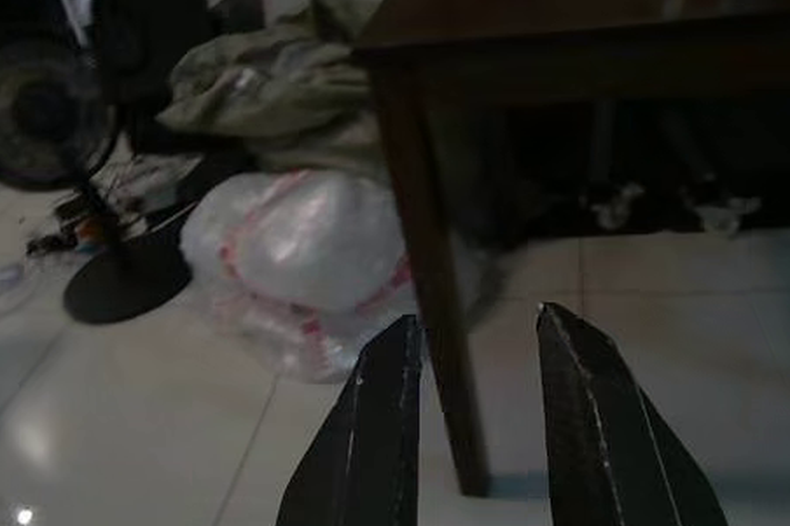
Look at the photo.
width of the table leg near 406,135 in scene (cm):
4.5
estimated depth of the table leg near 406,135 (cm):
66.1
